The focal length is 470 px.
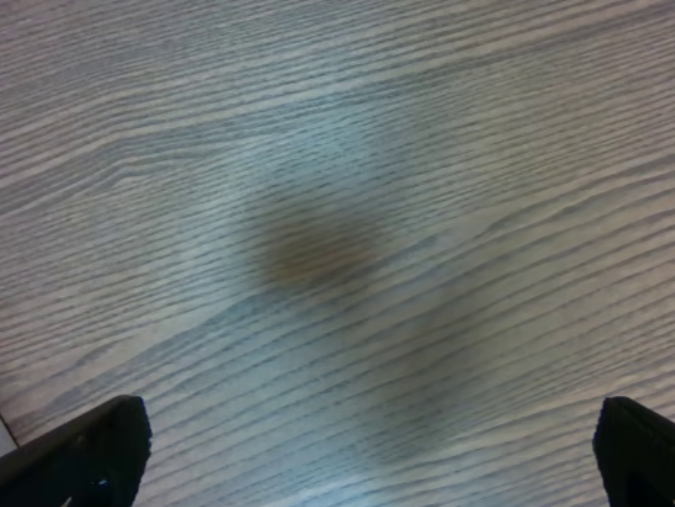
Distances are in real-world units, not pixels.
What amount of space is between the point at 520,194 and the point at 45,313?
10.61 inches

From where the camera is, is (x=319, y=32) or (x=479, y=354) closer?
(x=319, y=32)

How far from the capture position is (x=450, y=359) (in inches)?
10.70

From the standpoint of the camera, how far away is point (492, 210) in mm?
263

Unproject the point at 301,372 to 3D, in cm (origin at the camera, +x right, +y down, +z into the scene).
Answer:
(-2.0, 6.7, 27.0)

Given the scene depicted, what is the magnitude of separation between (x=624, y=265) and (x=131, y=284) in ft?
0.924

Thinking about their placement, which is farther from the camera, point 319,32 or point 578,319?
point 578,319

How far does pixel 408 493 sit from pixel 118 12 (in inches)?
12.24

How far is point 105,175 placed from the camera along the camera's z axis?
256 mm

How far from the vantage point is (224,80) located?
25.2 cm

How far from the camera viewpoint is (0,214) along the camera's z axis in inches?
10.10

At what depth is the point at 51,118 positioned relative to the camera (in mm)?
252

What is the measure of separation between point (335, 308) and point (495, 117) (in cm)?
13.9

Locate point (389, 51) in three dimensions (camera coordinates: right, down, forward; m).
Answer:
(0.028, -0.109, 0.252)

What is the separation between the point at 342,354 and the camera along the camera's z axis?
270mm

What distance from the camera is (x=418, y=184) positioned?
0.854 feet

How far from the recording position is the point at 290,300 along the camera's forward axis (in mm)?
266

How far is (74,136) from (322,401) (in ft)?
0.642

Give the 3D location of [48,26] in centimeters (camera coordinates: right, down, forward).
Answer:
(-14.7, -11.6, 24.7)

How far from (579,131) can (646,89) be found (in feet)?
0.152
